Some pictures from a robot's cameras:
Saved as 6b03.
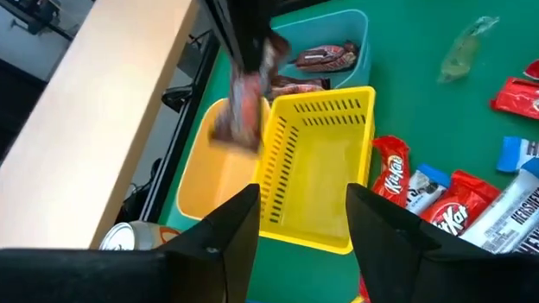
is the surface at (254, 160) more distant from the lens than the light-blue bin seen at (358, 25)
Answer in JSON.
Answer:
{"result": true}
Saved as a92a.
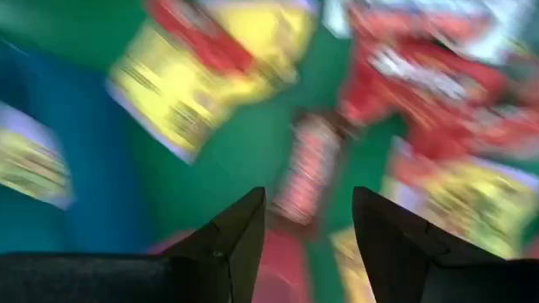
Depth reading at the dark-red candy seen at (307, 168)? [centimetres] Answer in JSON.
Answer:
{"result_cm": 17.9}
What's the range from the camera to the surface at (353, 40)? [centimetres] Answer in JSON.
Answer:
{"result_cm": 18.1}
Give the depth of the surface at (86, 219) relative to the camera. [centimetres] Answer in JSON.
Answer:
{"result_cm": 25.4}
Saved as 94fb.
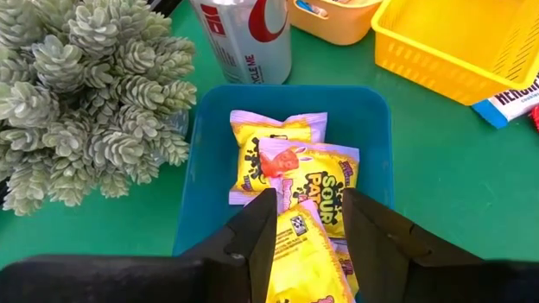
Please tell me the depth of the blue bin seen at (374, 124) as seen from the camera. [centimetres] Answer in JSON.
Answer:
{"result_cm": 19.1}
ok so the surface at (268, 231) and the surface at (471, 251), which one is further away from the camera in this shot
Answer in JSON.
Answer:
{"result": "surface at (471, 251)"}
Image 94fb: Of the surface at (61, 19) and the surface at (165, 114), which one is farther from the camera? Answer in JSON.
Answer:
{"result": "surface at (165, 114)"}
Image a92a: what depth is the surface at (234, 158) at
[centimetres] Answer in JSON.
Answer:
{"result_cm": 21.4}
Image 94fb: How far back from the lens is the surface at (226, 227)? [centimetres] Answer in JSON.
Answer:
{"result_cm": 7.2}
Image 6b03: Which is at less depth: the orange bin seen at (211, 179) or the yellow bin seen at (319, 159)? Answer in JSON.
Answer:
{"result": "yellow bin"}
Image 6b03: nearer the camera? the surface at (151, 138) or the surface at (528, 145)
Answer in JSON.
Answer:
{"result": "surface at (528, 145)"}
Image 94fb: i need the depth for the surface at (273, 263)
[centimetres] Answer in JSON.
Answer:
{"result_cm": 18.5}
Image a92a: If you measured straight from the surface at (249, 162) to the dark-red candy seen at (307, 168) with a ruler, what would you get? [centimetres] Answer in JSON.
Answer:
{"result_cm": 5.2}
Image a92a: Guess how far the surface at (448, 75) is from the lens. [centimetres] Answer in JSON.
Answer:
{"result_cm": 16.1}
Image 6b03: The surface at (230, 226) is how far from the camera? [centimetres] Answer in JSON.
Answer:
{"result_cm": 7.3}
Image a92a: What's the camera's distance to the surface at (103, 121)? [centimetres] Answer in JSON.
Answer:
{"result_cm": 20.6}
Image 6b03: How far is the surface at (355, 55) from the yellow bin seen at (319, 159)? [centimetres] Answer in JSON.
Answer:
{"result_cm": 13.1}
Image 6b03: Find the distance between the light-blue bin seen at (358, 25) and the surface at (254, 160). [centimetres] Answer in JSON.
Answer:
{"result_cm": 20.5}
